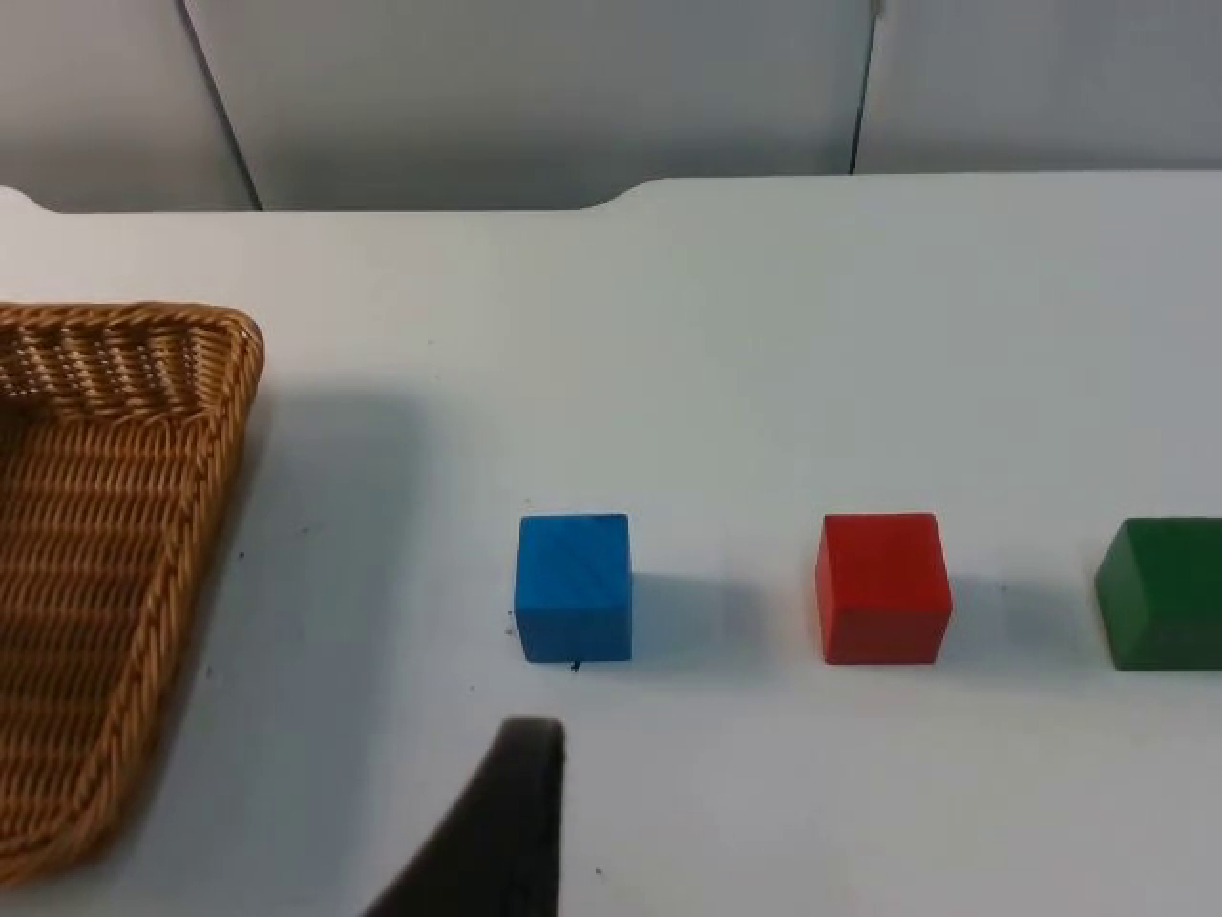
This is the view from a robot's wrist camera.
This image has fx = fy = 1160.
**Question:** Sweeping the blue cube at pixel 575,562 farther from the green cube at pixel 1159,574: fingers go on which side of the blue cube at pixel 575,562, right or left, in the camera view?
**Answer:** Right.

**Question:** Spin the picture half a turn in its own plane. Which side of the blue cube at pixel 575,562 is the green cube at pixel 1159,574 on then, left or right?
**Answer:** Left.

